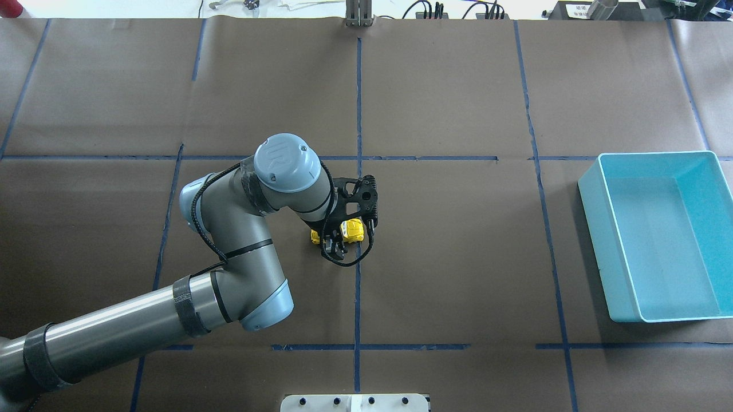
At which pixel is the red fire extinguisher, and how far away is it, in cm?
(8, 8), 114.1 cm
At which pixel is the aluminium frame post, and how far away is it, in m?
(358, 13), 0.990 m
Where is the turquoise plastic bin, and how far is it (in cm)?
(660, 224), 83.9 cm
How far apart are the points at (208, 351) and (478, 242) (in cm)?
56.9
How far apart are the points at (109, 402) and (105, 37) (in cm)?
86.2
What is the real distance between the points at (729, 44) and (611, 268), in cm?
74.5
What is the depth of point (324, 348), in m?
0.759
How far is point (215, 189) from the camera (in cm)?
52.9
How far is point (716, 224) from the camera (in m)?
0.800
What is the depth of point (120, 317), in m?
0.490
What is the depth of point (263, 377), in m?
0.737
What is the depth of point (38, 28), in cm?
102.3
